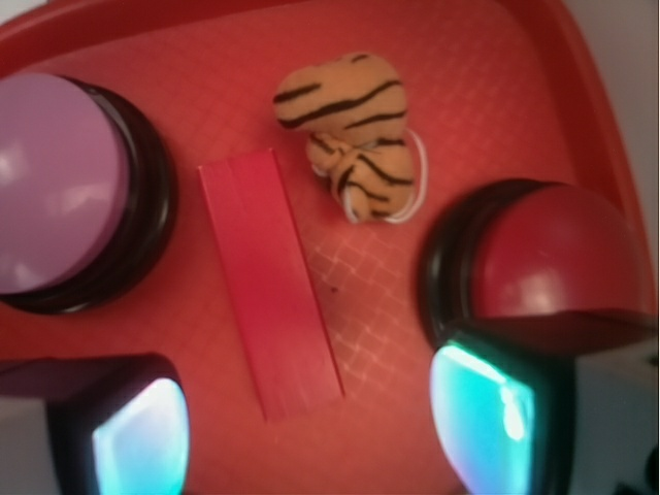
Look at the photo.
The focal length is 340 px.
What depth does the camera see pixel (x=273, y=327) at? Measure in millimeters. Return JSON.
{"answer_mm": 114}

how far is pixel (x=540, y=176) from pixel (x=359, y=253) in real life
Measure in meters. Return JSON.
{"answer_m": 0.088}

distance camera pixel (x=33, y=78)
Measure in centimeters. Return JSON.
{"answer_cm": 9.3}

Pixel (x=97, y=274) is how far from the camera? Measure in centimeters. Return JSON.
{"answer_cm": 10.6}

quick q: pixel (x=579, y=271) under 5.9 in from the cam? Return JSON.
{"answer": true}

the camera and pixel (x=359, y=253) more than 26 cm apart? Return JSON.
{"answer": false}

